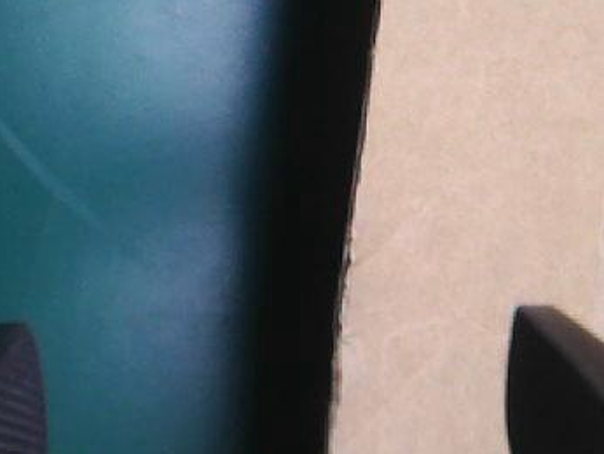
### Does the gap between the lens and the spot at pixel [212, 390] exceed 4 inches?
A: No
B: Yes
B

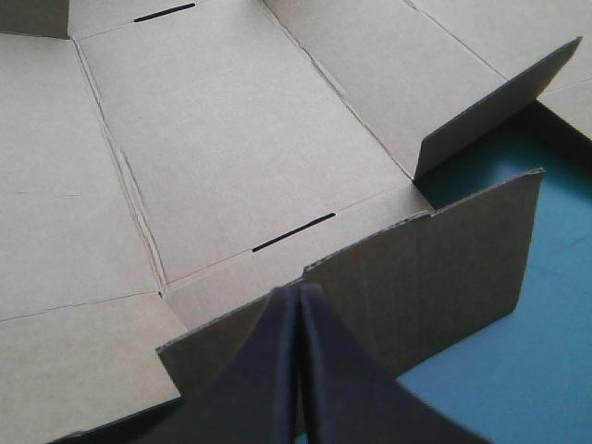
### Does the gap between the lens and the spot at pixel [215, 291] exceed 7 inches?
A: No
B: Yes
B

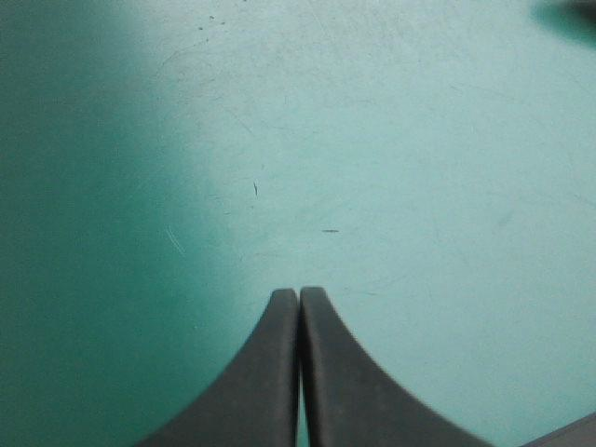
### Does the gap between the lens and the spot at pixel [139, 40] exceed 6 inches?
A: Yes
B: No
A

